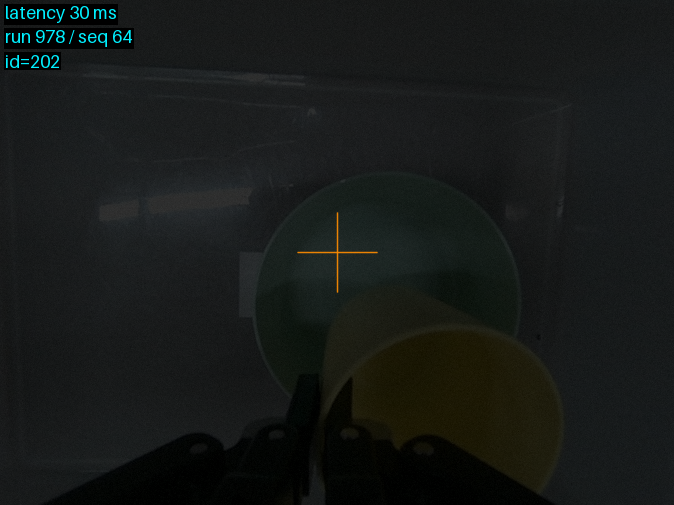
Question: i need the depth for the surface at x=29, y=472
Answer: 245 millimeters.

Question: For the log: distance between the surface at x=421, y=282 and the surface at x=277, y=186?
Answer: Estimated: 93 millimeters.

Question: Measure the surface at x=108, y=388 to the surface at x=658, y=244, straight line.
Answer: I get 278 millimeters.

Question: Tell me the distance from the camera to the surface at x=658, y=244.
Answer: About 177 millimeters.

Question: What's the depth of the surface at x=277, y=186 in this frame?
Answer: 237 millimeters from the camera.

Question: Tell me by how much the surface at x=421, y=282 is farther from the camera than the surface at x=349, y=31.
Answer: Close to 67 millimeters.

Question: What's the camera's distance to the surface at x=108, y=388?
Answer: Maybe 246 millimeters.

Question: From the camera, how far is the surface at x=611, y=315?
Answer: Its depth is about 204 millimeters.

